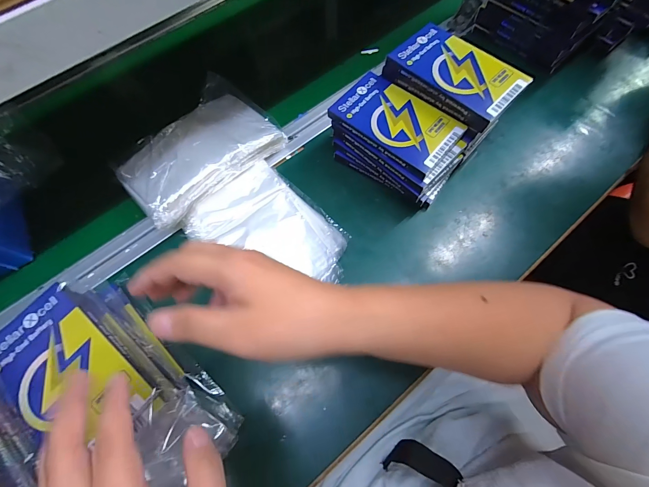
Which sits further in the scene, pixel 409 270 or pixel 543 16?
pixel 543 16

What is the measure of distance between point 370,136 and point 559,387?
0.27m

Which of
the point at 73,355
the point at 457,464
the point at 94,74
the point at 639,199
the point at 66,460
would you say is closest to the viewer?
the point at 66,460

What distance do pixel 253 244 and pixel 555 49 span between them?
1.533ft

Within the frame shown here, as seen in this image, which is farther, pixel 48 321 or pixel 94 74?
pixel 94 74

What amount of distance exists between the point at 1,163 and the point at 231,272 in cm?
29.4

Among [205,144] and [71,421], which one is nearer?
[71,421]

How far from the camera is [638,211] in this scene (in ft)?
1.18

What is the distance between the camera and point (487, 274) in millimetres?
337

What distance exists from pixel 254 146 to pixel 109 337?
0.802ft

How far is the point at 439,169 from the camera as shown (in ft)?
1.06

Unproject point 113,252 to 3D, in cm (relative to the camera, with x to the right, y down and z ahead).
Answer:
(-25.2, 1.0, 36.5)

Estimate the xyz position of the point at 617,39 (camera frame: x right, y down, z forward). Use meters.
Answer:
(0.398, -0.278, 0.415)

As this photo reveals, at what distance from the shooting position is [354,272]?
1.117 ft

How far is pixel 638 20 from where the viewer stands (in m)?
0.39

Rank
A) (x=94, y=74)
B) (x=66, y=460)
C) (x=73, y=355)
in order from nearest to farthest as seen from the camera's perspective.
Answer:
(x=66, y=460)
(x=73, y=355)
(x=94, y=74)

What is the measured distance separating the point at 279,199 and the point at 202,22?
1.383ft

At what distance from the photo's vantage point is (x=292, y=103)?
1.496 feet

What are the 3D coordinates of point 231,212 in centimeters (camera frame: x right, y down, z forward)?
(-10.7, -3.6, 35.3)

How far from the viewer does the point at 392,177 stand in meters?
0.34

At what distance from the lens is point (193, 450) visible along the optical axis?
0.593 feet

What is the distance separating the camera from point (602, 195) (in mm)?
360

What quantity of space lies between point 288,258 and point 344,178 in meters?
0.13
